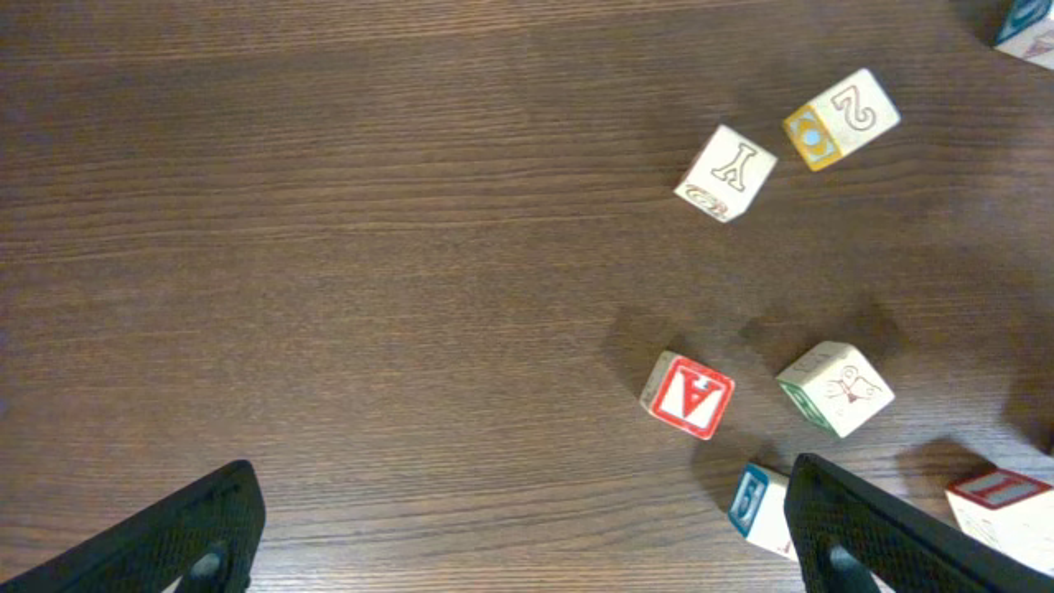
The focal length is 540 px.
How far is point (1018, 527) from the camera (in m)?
0.23
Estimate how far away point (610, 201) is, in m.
0.28
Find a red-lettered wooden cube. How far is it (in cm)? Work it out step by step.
Pixel: (685, 394)
Opposite edges: (672, 425), (701, 364)
Span in the image = sqrt((701 - 672)**2 + (425 - 364)**2) = 68 px
Physical span ~ 3.0 cm
Distance from the camera = focal length * physical span / span in the image = 540 * 3.0 / 68 = 23.8 cm
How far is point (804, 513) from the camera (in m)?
0.09
